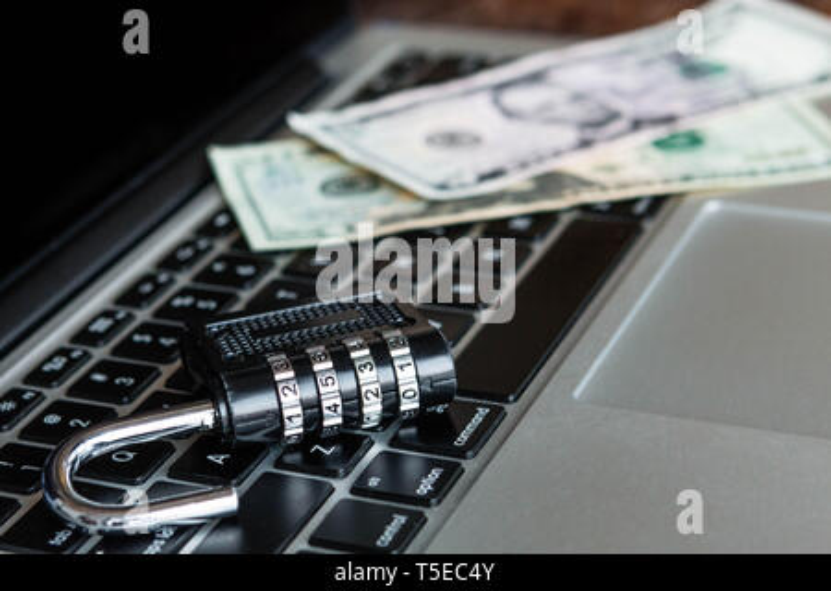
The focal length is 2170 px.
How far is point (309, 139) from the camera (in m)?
0.533
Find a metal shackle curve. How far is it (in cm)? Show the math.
Location: (117, 440)
Opposite edges: (43, 486), (231, 488)
Apparent size = sqrt((231 - 43)**2 + (488 - 486)**2) = 188 px
Actual size ~ 3.2 cm
Depth = focal length * actual size / apparent size = 2170 * 3.2 / 188 = 36.9 cm
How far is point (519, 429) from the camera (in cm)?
39.6
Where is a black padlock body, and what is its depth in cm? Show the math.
Location: (292, 335)
Opposite edges: (189, 370), (449, 351)
Apparent size = sqrt((449 - 189)**2 + (370 - 351)**2) = 261 px
Actual size ~ 4.7 cm
Depth = focal length * actual size / apparent size = 2170 * 4.7 / 261 = 39.1 cm
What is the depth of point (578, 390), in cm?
41.2
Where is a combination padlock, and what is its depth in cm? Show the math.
Location: (270, 394)
Opposite edges: (45, 494), (433, 327)
Apparent size = sqrt((433 - 45)**2 + (494 - 327)**2) = 422 px
Actual size ~ 7.6 cm
Depth = focal length * actual size / apparent size = 2170 * 7.6 / 422 = 39.1 cm
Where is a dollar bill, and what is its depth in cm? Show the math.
Location: (338, 198)
Opposite edges: (220, 187), (593, 183)
Apparent size = sqrt((593 - 220)**2 + (187 - 183)**2) = 373 px
Actual size ~ 8.6 cm
Depth = focal length * actual size / apparent size = 2170 * 8.6 / 373 = 50.0 cm
